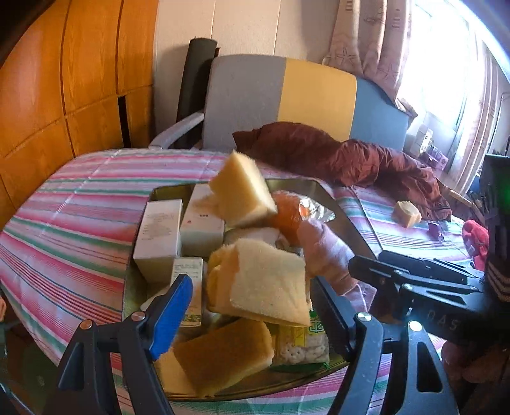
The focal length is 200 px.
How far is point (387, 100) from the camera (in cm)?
71.0
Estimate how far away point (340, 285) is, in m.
0.17
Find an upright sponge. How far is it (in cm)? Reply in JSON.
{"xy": [242, 192], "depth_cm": 21.4}
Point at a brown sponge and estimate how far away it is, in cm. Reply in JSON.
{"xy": [223, 351], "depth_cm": 12.9}
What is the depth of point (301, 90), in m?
0.78
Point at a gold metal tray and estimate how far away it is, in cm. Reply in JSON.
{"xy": [296, 184], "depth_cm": 33.0}
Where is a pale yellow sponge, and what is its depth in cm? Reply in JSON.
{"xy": [268, 281], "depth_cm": 13.2}
